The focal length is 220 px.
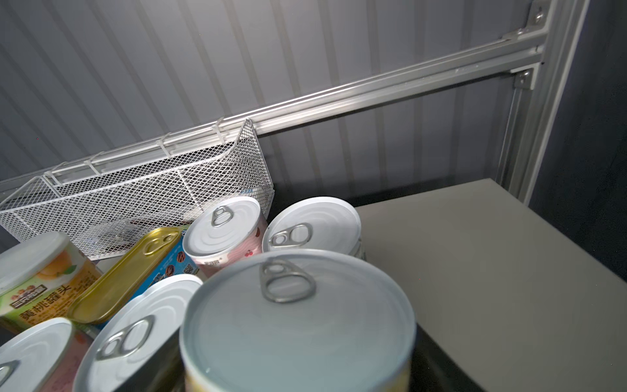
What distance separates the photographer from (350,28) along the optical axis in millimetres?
281

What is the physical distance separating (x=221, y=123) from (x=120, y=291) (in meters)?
0.227

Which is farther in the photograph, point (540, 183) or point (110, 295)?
point (540, 183)

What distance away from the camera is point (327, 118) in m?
0.341

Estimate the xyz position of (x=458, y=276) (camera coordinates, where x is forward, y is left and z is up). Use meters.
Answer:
(0.169, -0.120, -0.062)

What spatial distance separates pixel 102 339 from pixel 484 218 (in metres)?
0.309

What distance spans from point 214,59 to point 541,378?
0.408 meters

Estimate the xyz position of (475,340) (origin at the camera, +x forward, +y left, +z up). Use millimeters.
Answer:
(136, -107, -87)

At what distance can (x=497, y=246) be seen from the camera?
17.9 centimetres

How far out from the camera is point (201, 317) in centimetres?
7.2

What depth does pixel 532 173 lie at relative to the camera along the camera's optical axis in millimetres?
337

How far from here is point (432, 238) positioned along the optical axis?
0.202 meters

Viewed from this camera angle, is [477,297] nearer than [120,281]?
Yes

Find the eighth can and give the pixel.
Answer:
(298, 326)

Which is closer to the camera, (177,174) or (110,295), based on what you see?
(110,295)

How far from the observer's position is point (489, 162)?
0.365 meters

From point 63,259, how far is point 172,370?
0.794ft

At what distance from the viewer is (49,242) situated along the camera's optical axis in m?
0.213
